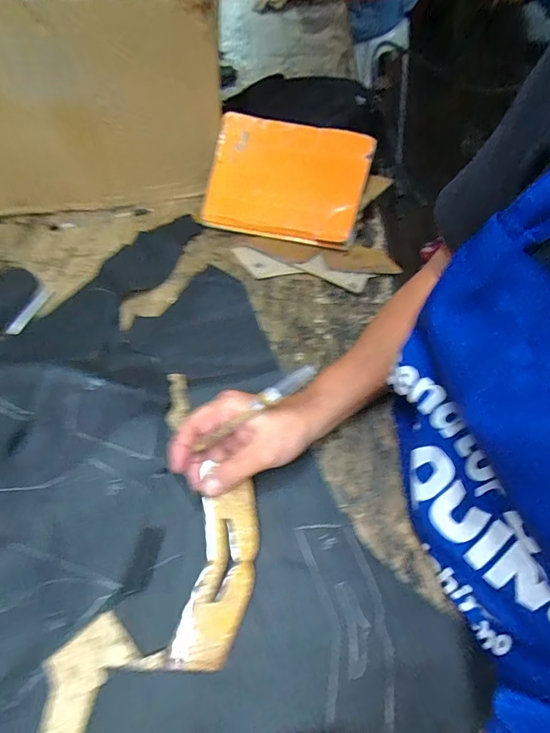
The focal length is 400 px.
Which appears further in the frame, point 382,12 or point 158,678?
point 382,12

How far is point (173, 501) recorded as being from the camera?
341 millimetres

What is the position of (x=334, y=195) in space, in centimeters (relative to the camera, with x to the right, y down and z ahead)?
(7.4, -21.1, 49.5)

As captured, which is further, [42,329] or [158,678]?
[42,329]

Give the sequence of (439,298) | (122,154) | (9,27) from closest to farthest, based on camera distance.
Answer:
(439,298) → (9,27) → (122,154)

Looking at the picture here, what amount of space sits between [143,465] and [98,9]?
430mm

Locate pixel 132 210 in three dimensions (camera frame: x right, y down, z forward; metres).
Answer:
(-0.203, -0.221, 0.567)

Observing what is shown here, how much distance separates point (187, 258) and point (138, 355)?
0.523ft

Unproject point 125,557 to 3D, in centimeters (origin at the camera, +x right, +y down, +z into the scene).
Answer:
(-11.9, 15.2, 32.0)

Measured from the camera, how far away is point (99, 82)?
43.4cm

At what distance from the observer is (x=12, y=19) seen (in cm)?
37.7

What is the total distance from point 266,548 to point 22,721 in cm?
19.1

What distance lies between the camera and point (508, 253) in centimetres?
21.0

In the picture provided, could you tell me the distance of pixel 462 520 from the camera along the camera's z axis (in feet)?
0.91

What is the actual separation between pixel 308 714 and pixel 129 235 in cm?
54.8

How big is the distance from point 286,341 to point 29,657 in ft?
1.10

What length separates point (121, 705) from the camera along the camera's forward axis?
270 millimetres

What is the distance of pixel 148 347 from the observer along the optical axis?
1.414ft

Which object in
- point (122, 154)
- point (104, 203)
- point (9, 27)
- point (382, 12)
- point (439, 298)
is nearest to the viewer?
point (439, 298)

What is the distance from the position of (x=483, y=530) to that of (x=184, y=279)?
1.310 ft

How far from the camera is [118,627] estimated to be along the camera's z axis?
0.29 meters

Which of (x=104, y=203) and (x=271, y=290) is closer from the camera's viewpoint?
(x=271, y=290)

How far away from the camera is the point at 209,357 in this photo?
427 millimetres
